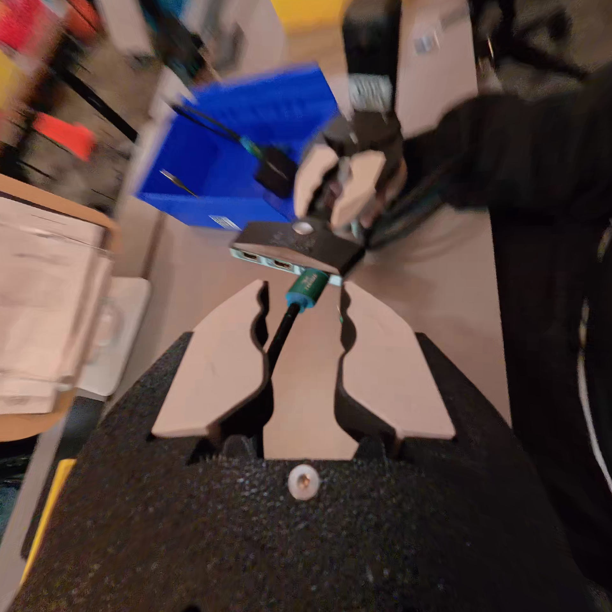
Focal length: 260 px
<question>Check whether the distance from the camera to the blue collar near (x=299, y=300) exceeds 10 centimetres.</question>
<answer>Yep.</answer>
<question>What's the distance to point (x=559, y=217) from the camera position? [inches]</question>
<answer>Roughly 12.7 inches from the viewpoint.</answer>
